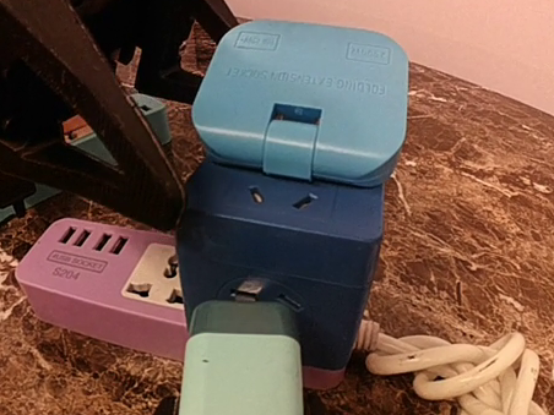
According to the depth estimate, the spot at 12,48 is 9 cm from the camera.
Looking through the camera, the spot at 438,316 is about 20 cm away.
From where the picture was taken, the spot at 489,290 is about 21 cm away.
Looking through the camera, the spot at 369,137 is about 11 cm away.
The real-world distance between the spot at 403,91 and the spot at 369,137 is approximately 2 cm.
